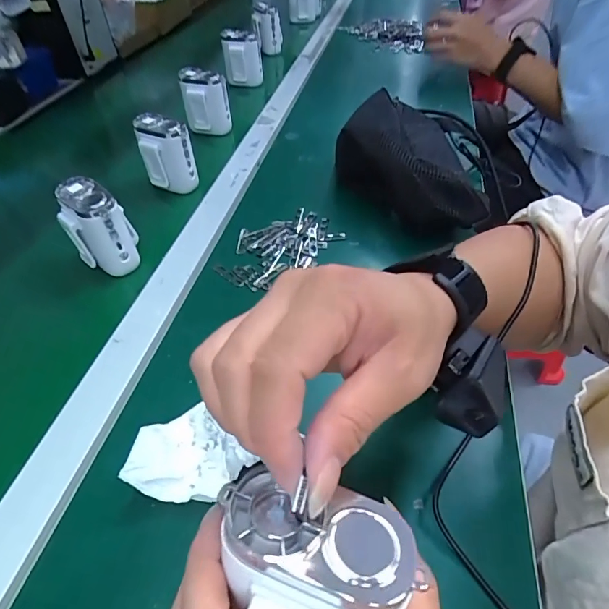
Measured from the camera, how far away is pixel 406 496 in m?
0.28

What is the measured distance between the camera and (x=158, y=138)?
1.596ft

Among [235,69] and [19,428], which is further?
[235,69]

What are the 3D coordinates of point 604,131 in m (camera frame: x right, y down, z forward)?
(0.471, -0.272, 0.652)

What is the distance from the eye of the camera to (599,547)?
194 mm

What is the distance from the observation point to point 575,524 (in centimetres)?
21.9

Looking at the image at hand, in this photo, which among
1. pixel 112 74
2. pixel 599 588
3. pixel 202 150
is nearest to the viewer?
pixel 599 588

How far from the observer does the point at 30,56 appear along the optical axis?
716 mm

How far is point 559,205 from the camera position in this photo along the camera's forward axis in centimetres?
30.4

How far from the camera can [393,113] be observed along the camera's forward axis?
0.50m

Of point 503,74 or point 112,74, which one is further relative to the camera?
point 112,74

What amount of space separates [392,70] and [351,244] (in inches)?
25.72

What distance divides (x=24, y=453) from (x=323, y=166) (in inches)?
23.34

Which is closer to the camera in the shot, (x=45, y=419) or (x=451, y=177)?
(x=451, y=177)

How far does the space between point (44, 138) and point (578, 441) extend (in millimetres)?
967

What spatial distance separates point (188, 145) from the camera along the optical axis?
0.50m

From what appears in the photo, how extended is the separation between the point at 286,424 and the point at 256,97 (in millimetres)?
814

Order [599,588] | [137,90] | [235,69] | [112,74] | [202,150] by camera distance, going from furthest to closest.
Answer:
[137,90], [112,74], [235,69], [202,150], [599,588]

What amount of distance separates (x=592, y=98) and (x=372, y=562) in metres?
0.74

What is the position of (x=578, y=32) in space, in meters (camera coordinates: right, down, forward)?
(0.396, -0.394, 0.600)

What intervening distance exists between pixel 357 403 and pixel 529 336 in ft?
0.77

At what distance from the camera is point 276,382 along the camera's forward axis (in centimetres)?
13.6

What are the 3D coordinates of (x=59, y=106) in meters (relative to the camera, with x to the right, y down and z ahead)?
(-0.481, -0.389, 0.817)
